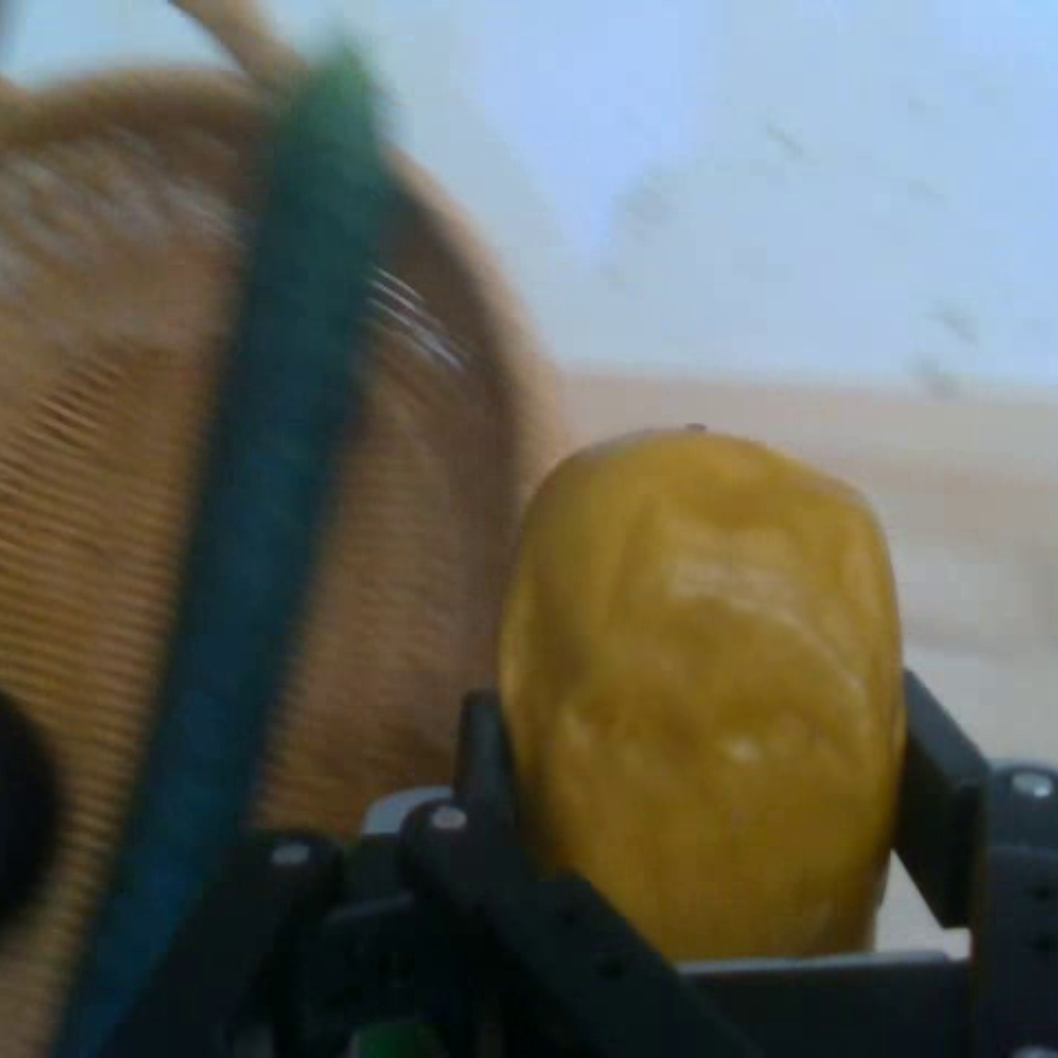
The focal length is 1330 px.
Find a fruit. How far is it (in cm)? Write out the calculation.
Position in the image: (702, 640)
Endpoints: (503, 694), (900, 694)
Apparent span = 900 - 503 = 397 px
Real span ≈ 4.7 cm
Depth = focal length · real span / apparent span = 1330 · 4.7 / 397 = 15.7 cm
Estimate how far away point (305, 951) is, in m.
0.124
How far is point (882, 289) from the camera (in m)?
0.373
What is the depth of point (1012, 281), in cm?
36.4
